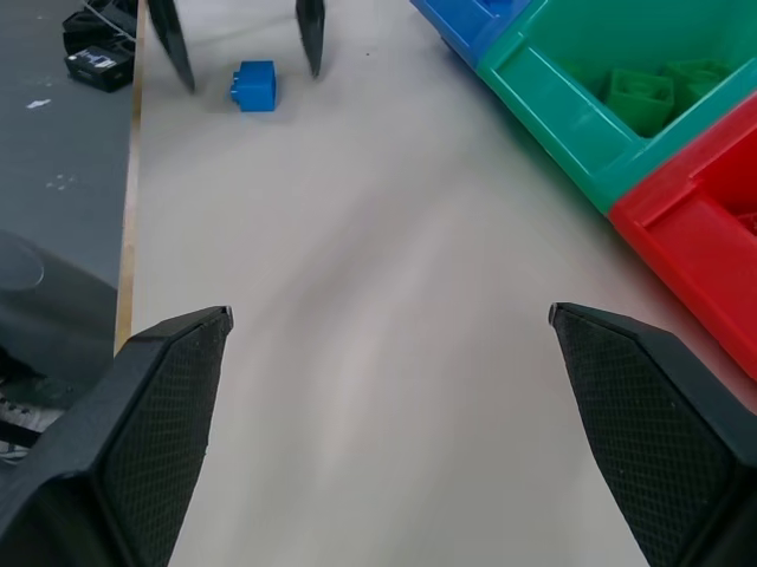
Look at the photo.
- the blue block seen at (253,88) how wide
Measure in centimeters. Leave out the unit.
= 2.4
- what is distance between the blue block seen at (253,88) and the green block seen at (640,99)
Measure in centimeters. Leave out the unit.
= 20.5
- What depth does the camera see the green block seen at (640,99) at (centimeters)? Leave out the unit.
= 24.1
